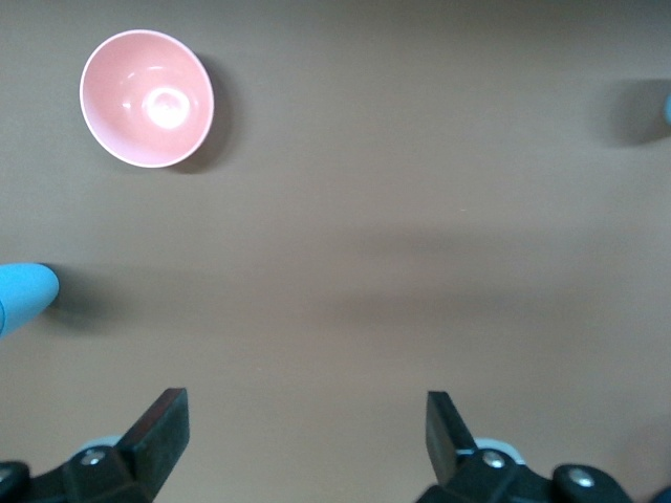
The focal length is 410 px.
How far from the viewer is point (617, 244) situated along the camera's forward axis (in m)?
0.529

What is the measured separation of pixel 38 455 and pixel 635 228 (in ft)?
2.839

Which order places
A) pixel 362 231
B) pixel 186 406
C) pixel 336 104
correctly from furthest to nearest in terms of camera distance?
1. pixel 362 231
2. pixel 336 104
3. pixel 186 406

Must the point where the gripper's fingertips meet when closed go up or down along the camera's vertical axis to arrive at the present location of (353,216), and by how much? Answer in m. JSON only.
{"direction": "up", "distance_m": 0.106}

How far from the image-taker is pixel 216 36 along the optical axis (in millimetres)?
461

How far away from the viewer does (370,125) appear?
0.487 m

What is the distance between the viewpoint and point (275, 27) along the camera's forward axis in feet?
1.516

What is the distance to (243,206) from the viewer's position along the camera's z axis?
0.502 metres

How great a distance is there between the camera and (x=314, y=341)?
1.772 feet

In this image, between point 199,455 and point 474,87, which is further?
point 199,455

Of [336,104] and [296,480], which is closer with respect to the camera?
[336,104]

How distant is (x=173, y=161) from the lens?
43.2cm

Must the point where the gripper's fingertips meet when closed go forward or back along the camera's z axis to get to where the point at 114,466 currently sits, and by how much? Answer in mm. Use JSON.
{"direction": "back", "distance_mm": 62}

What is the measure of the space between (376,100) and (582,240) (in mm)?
323

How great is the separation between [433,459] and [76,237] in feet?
1.701

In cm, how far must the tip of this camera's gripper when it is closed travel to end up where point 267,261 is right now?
36.4

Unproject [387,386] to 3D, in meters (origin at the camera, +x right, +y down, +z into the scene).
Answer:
(0.068, 0.183, 0.557)

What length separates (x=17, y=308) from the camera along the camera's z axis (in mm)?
422

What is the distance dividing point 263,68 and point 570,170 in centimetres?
39.8

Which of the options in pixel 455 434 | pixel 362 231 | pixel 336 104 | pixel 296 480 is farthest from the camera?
pixel 296 480

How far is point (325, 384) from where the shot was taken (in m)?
0.553

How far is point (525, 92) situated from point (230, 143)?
362 mm

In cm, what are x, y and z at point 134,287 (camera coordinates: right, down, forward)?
(-26.0, 4.4, 51.6)

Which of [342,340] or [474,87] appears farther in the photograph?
[342,340]

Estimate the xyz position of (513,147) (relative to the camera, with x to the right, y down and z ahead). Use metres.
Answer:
(0.216, -0.131, 0.499)

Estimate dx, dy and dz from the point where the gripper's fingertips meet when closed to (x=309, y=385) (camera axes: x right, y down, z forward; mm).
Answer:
(-28, 120, 389)

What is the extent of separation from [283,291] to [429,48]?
1.128 feet
